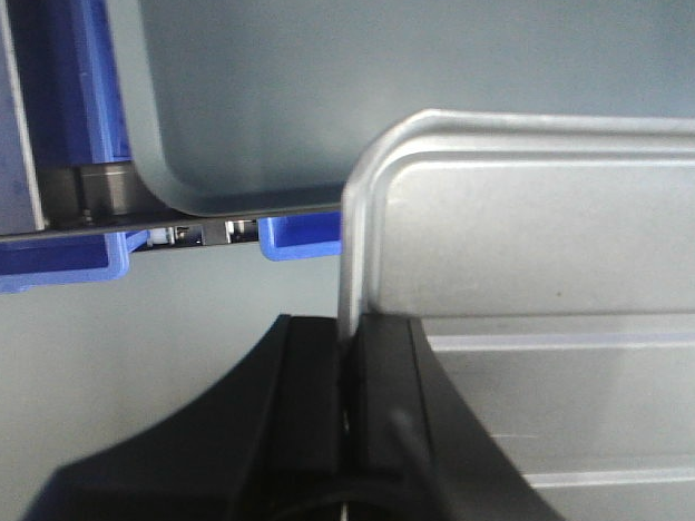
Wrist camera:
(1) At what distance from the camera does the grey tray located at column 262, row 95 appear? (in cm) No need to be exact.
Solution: About 25 cm.
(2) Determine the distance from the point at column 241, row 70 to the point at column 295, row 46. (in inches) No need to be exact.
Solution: Somewhere around 1 in.
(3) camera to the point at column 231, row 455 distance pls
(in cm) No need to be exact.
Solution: About 7 cm from the camera.
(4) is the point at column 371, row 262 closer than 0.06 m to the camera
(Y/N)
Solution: N
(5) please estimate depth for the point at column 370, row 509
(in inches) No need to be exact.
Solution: I'd say 3 in.
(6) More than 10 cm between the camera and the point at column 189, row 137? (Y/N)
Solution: Y
